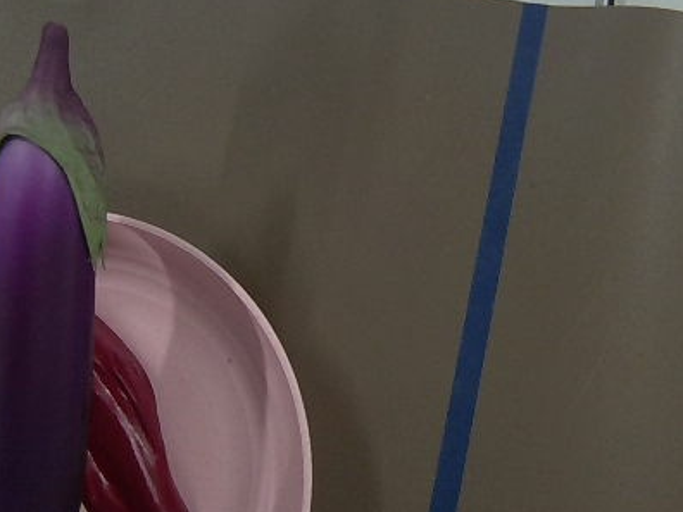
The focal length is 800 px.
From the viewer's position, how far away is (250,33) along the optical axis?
0.34m

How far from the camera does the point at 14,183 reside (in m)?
0.25

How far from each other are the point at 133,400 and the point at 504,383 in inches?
5.51

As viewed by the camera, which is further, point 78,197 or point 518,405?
point 518,405

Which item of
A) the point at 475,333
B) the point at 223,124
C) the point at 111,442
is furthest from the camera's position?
the point at 223,124

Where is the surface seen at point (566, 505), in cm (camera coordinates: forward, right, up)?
(30.2, 8.5, -9.4)

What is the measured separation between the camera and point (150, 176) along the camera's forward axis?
0.34 metres

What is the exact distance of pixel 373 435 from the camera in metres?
0.32

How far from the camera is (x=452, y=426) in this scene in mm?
311

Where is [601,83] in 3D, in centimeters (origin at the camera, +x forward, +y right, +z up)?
(32.0, 10.5, 7.0)

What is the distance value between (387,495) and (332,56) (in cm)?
18.1

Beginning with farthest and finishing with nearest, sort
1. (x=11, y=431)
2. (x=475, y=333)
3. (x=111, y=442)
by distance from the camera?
(x=475, y=333)
(x=111, y=442)
(x=11, y=431)

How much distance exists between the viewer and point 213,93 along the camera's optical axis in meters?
0.34

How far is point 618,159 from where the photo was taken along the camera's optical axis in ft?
1.03

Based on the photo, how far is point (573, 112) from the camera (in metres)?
0.32

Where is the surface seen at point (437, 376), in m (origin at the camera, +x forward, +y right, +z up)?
(0.314, 0.038, -0.047)

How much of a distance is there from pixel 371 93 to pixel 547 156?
0.08 meters

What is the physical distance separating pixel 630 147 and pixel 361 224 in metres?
0.11

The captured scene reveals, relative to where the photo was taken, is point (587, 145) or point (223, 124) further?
point (223, 124)

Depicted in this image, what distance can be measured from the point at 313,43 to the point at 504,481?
7.67 inches

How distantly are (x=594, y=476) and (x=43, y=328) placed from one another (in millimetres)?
203

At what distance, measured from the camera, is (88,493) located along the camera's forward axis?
29.4 cm

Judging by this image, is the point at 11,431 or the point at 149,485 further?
the point at 149,485
